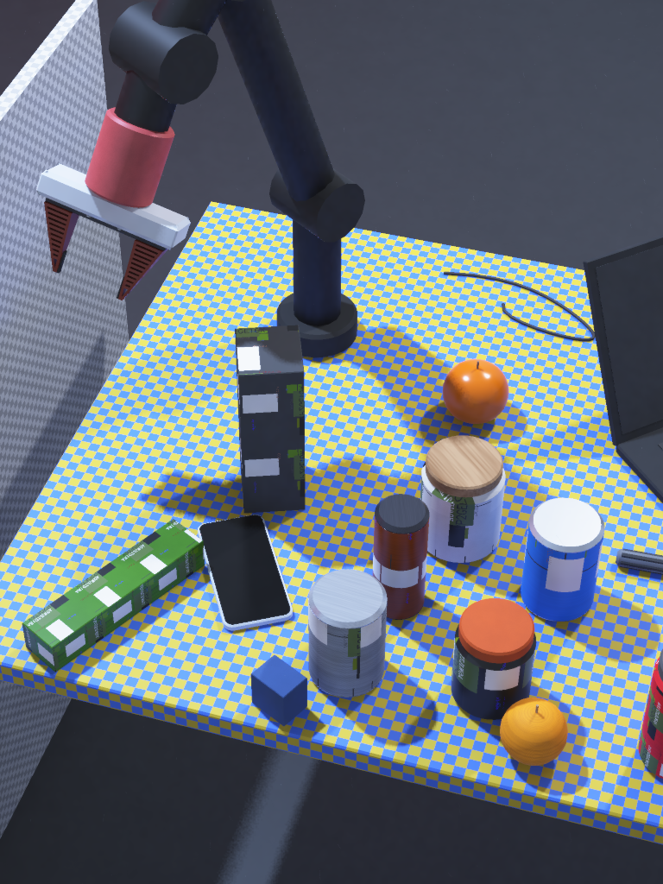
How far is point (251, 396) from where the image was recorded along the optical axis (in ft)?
5.896

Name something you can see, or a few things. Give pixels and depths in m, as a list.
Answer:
- box [113, 595]: 1.777 m

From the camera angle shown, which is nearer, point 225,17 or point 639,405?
point 225,17

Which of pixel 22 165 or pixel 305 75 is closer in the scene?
pixel 22 165

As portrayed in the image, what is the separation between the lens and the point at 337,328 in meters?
2.080

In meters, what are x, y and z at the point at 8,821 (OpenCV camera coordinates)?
(-0.444, 0.521, 2.465)

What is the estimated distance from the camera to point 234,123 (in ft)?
12.162

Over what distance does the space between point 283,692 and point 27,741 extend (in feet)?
2.932

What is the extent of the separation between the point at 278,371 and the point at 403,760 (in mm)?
400

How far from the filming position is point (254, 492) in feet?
6.204

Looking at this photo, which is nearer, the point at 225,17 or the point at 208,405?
the point at 225,17

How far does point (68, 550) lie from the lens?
73.71 inches

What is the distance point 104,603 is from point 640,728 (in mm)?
534

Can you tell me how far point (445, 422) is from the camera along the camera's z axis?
2017 mm

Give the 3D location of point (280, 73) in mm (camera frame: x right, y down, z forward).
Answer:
(-52, -370, 1802)

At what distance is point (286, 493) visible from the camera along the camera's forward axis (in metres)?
1.896

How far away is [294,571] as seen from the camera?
185.3 centimetres

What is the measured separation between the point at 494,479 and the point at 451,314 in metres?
0.407
